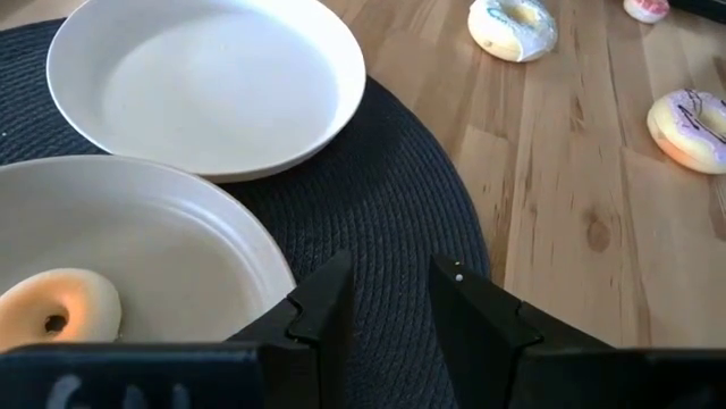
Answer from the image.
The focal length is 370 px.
Operator: What left-right and up-down translation of the end effector aligns it with the small yellow donut near (57, 312), leaving depth alone?
A. right: 13.9 cm; up: 3.7 cm
B. left: 13.9 cm; up: 3.7 cm
C. left: 13.9 cm; down: 3.7 cm
D. right: 13.9 cm; down: 3.7 cm
Robot: C.
Operator: Suppose you drive the end effector forward by 1 cm. Would you still come up short of the small yellow donut near (57, 312)?
A. No
B. Yes
Robot: B.
